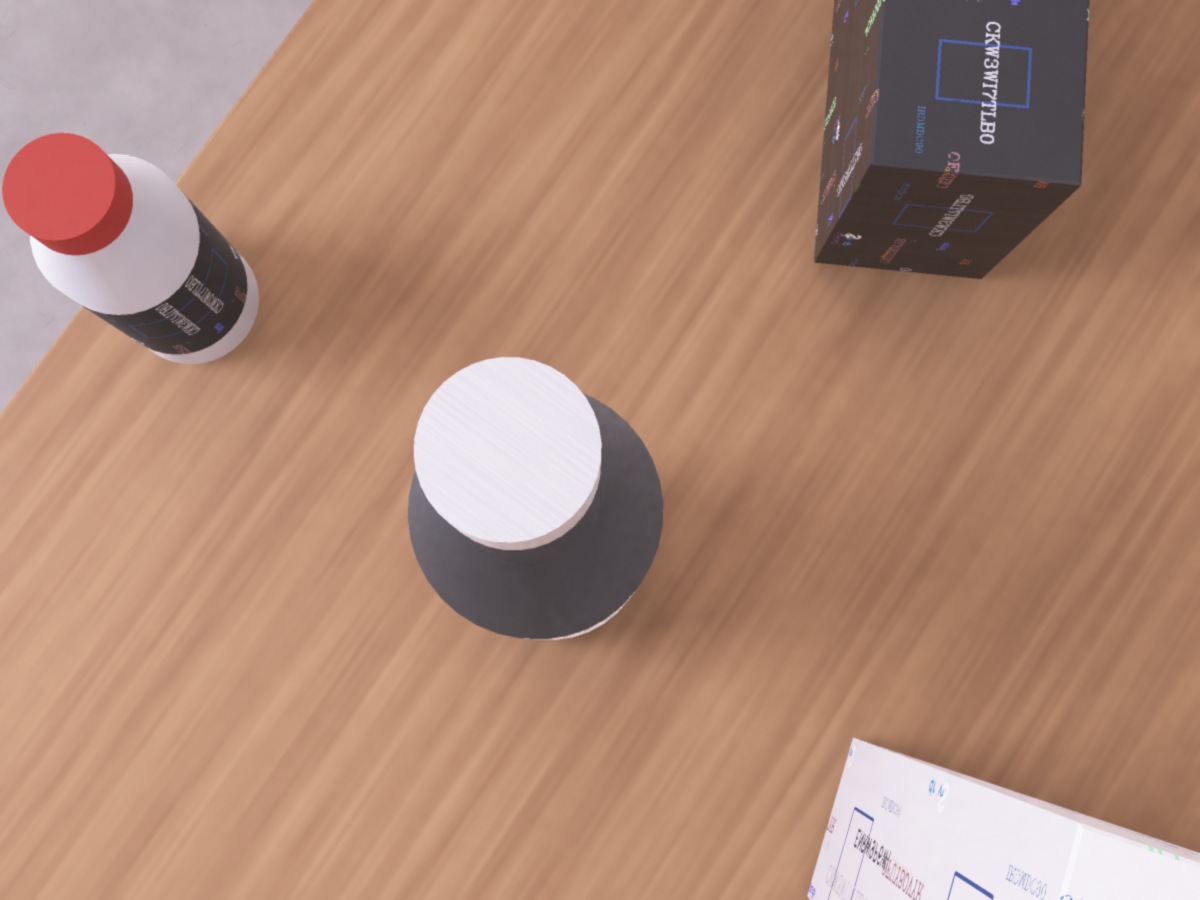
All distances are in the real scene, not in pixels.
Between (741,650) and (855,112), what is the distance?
0.180 meters

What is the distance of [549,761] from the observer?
415 mm

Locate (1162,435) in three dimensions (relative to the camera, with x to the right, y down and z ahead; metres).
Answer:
(0.197, -0.005, 0.432)

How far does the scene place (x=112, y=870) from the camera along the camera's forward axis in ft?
1.341

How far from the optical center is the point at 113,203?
0.329m

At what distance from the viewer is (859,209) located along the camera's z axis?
15.16 inches

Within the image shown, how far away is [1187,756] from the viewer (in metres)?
0.416

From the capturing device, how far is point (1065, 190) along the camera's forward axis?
0.354 metres

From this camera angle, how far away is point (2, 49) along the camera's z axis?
48.69 inches

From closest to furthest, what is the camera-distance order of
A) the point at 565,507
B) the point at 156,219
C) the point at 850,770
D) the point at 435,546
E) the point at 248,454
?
the point at 565,507 < the point at 435,546 < the point at 156,219 < the point at 850,770 < the point at 248,454

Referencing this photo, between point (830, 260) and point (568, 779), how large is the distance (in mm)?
201

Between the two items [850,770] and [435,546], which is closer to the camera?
[435,546]

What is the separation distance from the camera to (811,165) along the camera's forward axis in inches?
17.60

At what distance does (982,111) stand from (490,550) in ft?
0.701

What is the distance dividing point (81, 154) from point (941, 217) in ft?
0.824

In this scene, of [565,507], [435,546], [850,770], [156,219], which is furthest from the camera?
[850,770]

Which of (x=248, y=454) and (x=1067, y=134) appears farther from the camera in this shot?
(x=248, y=454)

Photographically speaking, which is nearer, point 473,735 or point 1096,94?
point 473,735

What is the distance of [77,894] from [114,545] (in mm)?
115

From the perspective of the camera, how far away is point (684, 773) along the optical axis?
16.31 inches

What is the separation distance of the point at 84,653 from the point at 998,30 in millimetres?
353

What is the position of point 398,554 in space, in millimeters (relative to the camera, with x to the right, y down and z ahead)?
(-69, 36, 425)

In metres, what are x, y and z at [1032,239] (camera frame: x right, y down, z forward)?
(0.155, -0.076, 0.443)
